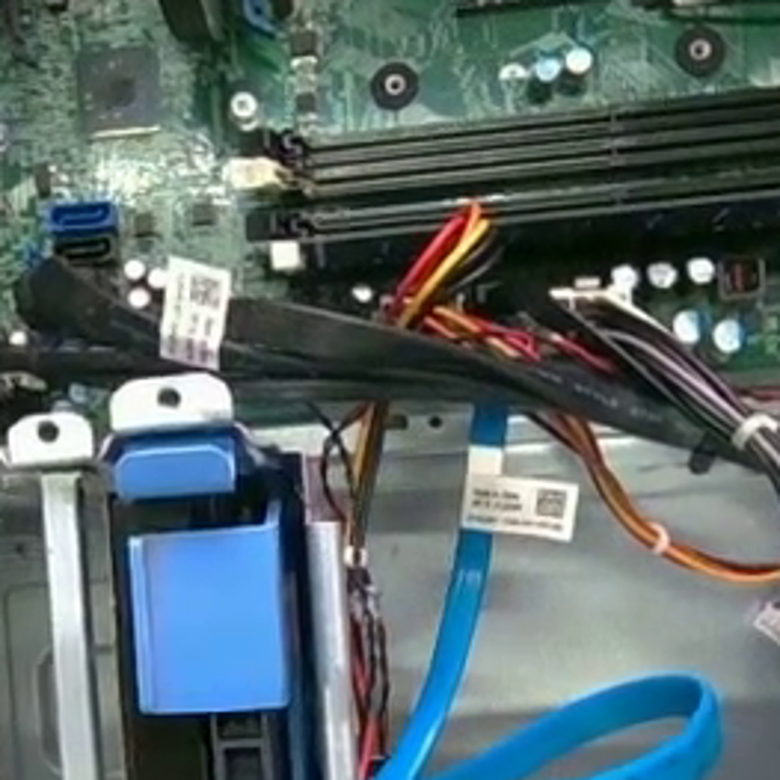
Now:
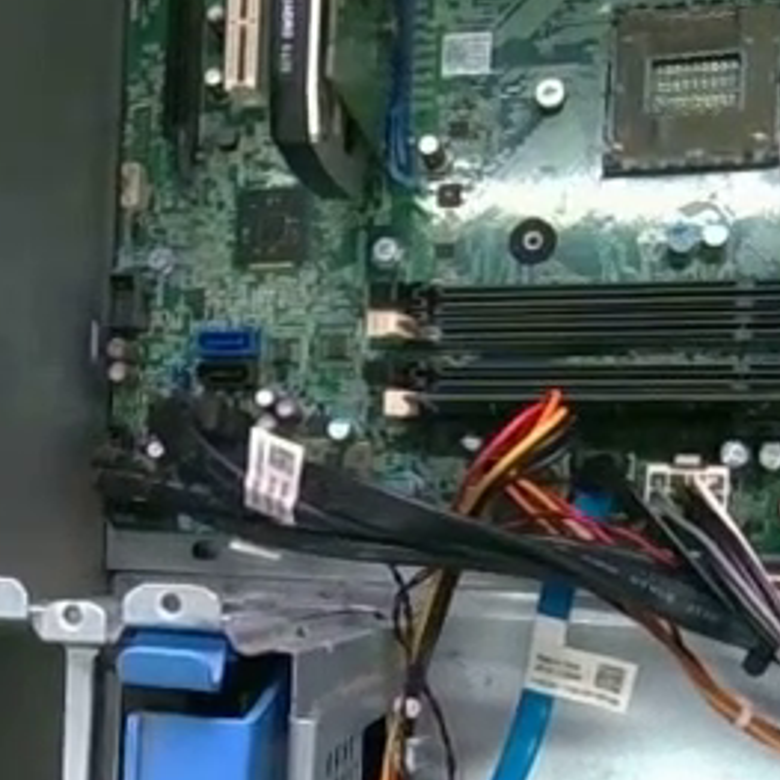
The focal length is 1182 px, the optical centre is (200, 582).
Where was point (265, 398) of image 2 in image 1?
[135, 270]
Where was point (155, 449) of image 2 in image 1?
[18, 338]
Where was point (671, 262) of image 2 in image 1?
[534, 97]
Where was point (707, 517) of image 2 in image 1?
[631, 323]
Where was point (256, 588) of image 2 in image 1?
hidden
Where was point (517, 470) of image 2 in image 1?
[442, 290]
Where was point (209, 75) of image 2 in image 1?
out of view
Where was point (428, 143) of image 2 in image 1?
out of view
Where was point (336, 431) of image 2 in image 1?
hidden
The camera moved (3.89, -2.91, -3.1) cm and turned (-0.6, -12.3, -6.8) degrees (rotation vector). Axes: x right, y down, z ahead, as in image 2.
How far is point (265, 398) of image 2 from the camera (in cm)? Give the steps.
Match in image 1: (135, 270)
Lens distortion: small
Without the rotation = (135, 270) rotated by (0.6, 12.3, 6.8) degrees = (429, 262)
Parallax in x = 429 - 265 = 164 px
Pixels from centre = 429 - 200 = 229 px
Depth = (focal length × move right - pixels from centre × move ahead) / parallax = (1182 × 3.89 - 229 × (-3.1)) / 164 = (4597.98 - (-709.9)) / 164 = 5307.88 / 164 = 32.4 cm
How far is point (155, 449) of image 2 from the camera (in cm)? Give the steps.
Match in image 1: (18, 338)
Lens distortion: small
Without the rotation = (18, 338) rotated by (0.6, 12.3, 6.8) degrees = (303, 322)
Parallax in x = 303 - 155 = 148 px
Pixels from centre = 303 - 200 = 103 px
Depth = (focal length × move right - pixels from centre × move ahead) / parallax = (1182 × 3.89 - 103 × (-3.1)) / 148 = (4597.98 - (-319.3)) / 148 = 4917.28 / 148 = 33.2 cm
